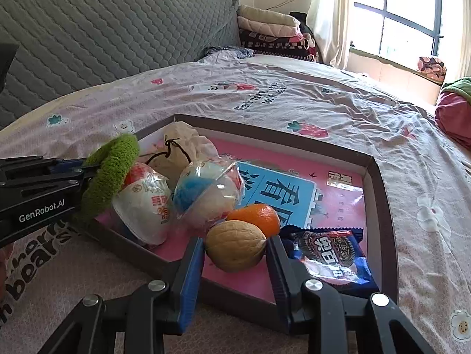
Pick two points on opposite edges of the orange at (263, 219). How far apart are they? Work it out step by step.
Real size ≈ 3.0 cm
Endpoints: (239, 208), (280, 227)
Apparent size = √((280 - 239)² + (227 - 208)²) = 45 px
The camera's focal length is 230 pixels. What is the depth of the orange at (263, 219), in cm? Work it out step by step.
Distance from the camera = focal length · real size / apparent size = 230 · 3.0 / 45 = 15.3 cm
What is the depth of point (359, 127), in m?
0.415
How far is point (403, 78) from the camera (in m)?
1.889
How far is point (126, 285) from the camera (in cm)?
13.4
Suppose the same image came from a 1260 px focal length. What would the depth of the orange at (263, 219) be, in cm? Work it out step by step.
Distance from the camera = focal length · real size / apparent size = 1260 · 3.0 / 45 = 84.0 cm
